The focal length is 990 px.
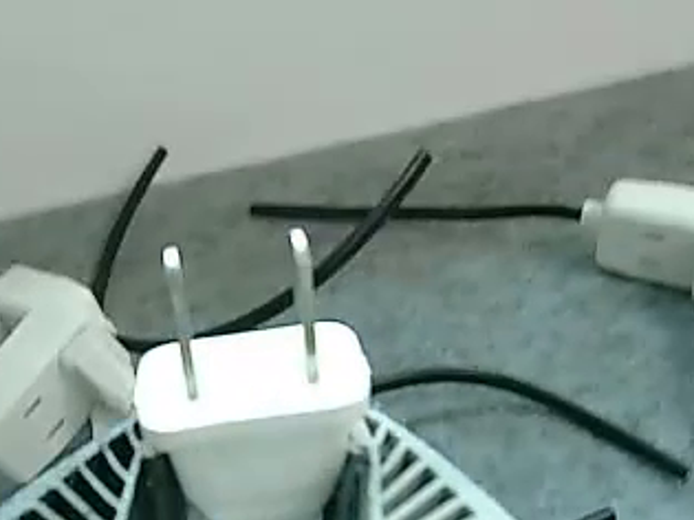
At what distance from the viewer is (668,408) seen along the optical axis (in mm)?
310

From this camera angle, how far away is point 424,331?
34.3cm

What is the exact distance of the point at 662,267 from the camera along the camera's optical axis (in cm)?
35.3

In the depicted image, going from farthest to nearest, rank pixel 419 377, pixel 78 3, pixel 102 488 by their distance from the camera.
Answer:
1. pixel 78 3
2. pixel 419 377
3. pixel 102 488

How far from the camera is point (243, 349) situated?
11.6 centimetres

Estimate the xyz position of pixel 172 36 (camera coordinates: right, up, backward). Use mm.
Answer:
(-71, 92, -406)

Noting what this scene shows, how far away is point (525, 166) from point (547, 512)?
18.6 cm

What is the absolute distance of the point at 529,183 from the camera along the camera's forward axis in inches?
16.43

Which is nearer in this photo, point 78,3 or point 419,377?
point 419,377

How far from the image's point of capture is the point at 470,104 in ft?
1.538

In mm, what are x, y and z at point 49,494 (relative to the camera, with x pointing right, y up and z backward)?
(-31, -25, -102)

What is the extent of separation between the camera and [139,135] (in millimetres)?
423

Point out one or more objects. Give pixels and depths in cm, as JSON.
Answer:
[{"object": "two-prong plug", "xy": [250, 410], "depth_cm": 11.1}]

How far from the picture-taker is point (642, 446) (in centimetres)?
29.3

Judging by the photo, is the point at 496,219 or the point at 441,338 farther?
the point at 496,219

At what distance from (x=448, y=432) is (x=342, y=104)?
19.1cm

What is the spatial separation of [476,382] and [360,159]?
0.157m
